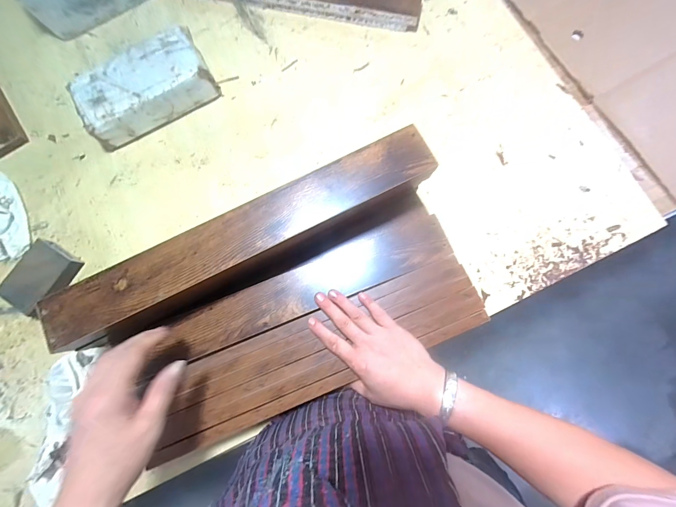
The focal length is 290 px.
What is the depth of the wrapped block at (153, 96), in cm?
48.0
